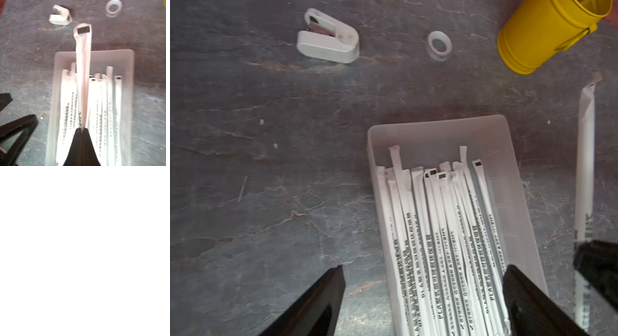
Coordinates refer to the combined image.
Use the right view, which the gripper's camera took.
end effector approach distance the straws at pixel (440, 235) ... 12 cm
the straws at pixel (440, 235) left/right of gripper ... right
